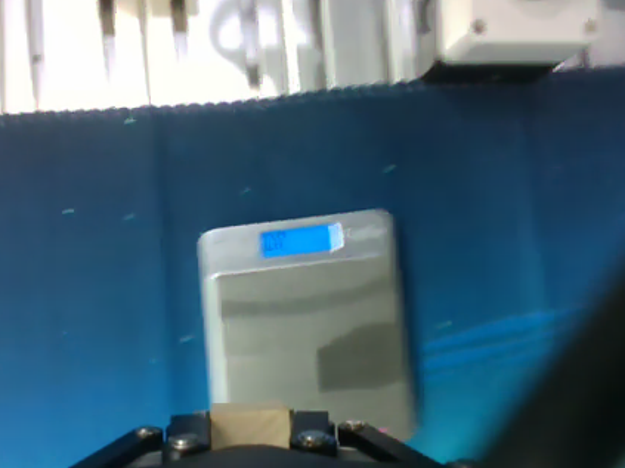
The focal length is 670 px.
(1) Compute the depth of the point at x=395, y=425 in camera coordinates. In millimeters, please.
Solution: 388
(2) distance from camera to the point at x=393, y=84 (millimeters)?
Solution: 412
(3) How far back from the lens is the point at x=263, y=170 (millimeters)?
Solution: 394
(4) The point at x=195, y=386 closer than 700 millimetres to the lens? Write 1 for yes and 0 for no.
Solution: 1
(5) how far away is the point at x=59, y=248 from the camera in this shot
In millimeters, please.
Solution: 373
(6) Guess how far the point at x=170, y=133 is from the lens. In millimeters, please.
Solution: 389
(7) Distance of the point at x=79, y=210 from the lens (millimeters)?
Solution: 376
